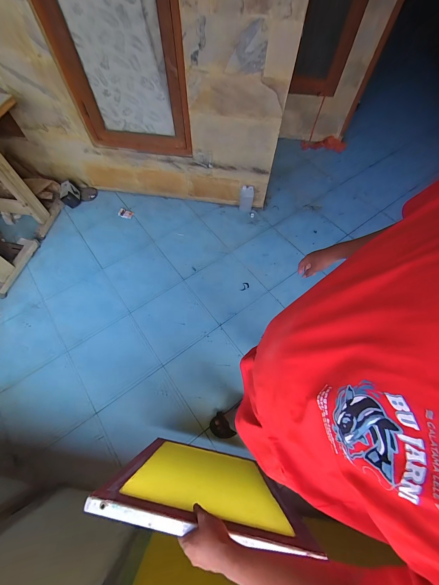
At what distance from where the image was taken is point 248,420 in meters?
0.51

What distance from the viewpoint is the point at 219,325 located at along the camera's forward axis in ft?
4.90

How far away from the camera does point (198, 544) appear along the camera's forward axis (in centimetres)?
43.8

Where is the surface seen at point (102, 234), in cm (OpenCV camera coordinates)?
(-85.5, -42.2, 178.7)

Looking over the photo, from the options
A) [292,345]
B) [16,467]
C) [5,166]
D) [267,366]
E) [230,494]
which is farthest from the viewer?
[5,166]

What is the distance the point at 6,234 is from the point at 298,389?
2.24 metres

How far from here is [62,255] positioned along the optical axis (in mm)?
1679

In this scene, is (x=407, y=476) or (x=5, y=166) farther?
(x=5, y=166)

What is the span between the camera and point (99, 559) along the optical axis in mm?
776

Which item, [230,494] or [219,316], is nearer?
[230,494]

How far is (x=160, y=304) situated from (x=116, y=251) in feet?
1.72

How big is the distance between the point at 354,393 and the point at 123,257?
170.8cm

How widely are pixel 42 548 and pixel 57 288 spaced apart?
4.055ft

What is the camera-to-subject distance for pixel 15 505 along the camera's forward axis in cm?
93.2

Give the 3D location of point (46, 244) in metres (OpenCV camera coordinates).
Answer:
(-1.205, -0.332, 1.704)

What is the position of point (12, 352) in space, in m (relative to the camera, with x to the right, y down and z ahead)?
(-1.169, 0.340, 1.388)

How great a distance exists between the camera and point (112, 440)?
1140 millimetres

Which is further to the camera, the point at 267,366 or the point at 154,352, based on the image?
the point at 154,352

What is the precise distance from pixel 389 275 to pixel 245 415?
0.42 meters

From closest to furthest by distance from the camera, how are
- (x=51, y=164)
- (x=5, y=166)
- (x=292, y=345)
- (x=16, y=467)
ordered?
(x=292, y=345) < (x=16, y=467) < (x=5, y=166) < (x=51, y=164)

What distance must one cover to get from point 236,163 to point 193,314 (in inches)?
41.13

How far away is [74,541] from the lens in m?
0.83

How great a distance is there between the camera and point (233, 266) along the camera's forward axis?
5.593 ft
